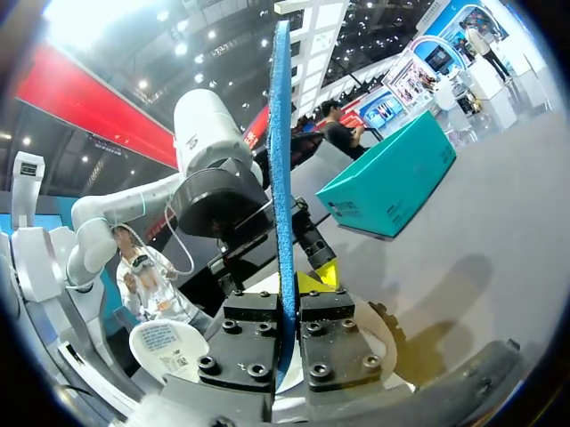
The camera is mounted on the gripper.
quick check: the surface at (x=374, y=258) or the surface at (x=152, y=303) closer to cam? surface at (x=374, y=258)
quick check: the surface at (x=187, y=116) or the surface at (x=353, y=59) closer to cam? surface at (x=187, y=116)
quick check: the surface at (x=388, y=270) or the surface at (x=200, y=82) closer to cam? surface at (x=388, y=270)
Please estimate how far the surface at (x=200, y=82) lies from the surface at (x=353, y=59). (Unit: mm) 5850
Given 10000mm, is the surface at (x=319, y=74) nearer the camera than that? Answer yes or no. Yes.
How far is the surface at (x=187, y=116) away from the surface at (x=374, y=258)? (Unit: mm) 393
